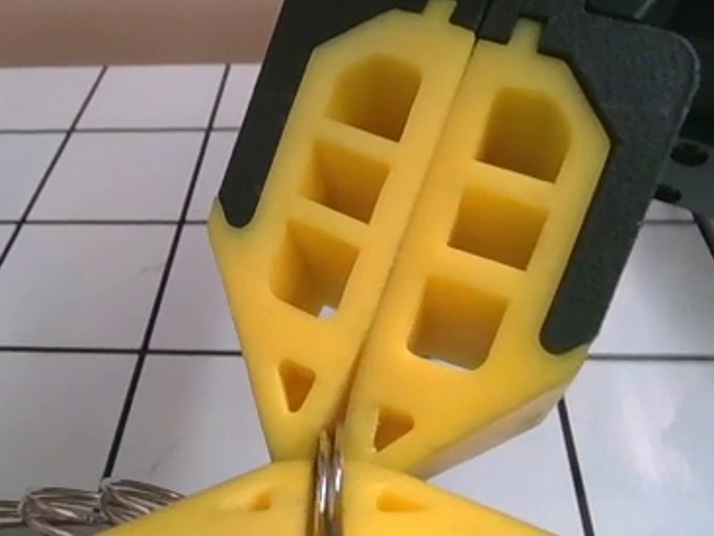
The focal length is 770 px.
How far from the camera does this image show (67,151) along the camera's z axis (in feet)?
1.690

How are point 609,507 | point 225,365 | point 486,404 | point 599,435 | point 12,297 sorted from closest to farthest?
point 486,404, point 609,507, point 599,435, point 225,365, point 12,297

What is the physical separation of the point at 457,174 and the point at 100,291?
0.355 meters

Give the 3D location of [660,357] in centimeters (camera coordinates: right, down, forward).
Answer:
(14.4, 4.2, 37.9)

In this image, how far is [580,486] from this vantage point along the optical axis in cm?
33.1

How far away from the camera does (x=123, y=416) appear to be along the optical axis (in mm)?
357

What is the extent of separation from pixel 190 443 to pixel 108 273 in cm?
12.7

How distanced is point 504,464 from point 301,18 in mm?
271

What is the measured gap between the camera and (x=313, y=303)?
0.393 feet

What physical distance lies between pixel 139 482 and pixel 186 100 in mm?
315

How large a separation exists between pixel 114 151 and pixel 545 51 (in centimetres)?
46.3

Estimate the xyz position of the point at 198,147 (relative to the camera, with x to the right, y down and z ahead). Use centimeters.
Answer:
(-10.8, -8.2, 51.4)

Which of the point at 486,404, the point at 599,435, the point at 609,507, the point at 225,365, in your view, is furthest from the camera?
the point at 225,365

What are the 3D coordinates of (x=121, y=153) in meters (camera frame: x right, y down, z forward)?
(-0.160, -0.078, 0.512)

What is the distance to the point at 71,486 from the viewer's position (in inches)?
13.03

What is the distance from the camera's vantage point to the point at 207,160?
0.503 meters

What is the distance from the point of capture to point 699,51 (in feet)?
0.391

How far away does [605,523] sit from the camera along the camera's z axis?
31.8 cm

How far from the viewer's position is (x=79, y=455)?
0.342 metres

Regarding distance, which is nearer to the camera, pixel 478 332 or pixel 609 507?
pixel 478 332

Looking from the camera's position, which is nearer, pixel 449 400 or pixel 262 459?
pixel 449 400

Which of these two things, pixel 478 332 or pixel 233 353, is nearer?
pixel 478 332

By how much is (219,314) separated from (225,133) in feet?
0.562
